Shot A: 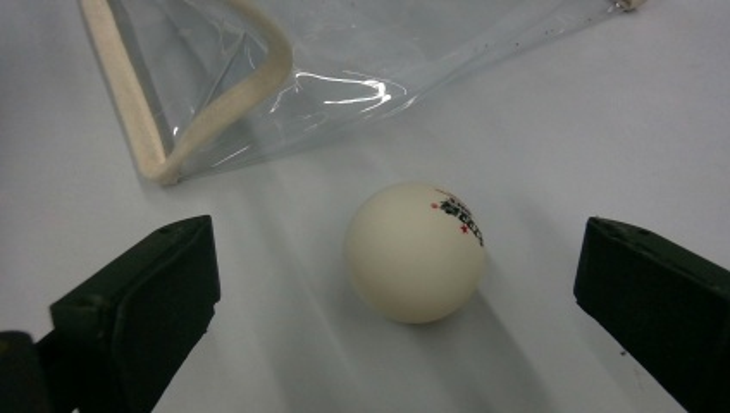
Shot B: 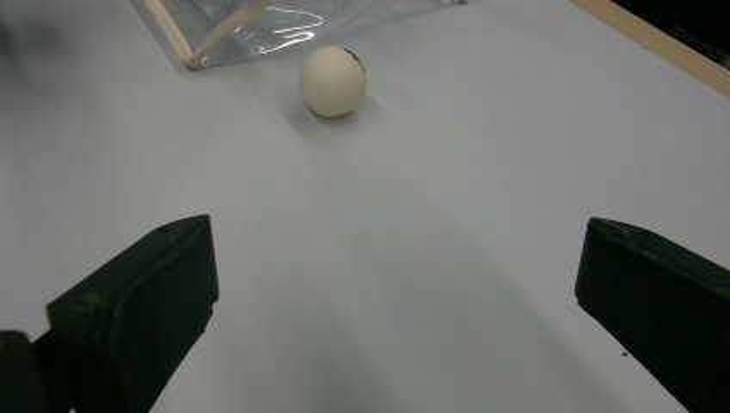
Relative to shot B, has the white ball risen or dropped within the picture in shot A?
dropped
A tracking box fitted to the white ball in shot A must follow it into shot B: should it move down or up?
up
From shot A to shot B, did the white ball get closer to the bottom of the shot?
no
